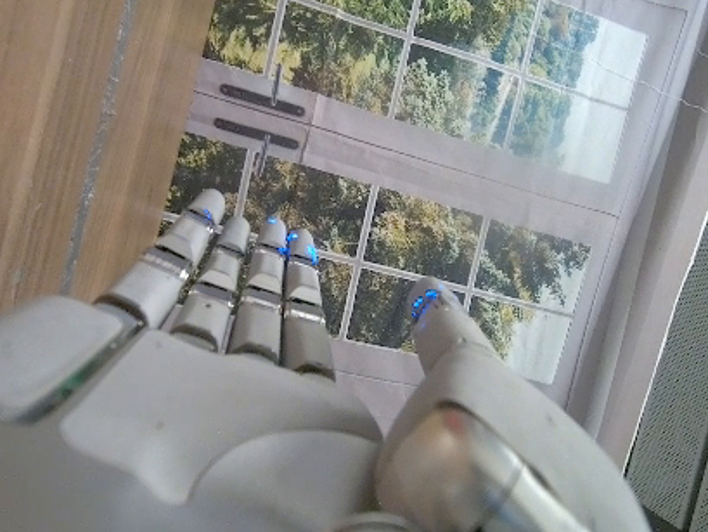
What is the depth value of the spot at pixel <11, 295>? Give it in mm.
217 mm
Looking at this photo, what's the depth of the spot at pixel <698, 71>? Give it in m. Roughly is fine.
0.72 m
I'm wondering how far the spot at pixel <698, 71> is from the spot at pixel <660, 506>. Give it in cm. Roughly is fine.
119 cm
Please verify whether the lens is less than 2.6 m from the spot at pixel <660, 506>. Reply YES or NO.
YES
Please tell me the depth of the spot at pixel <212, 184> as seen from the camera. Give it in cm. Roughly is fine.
55 cm
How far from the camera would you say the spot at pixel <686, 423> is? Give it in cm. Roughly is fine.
129 cm
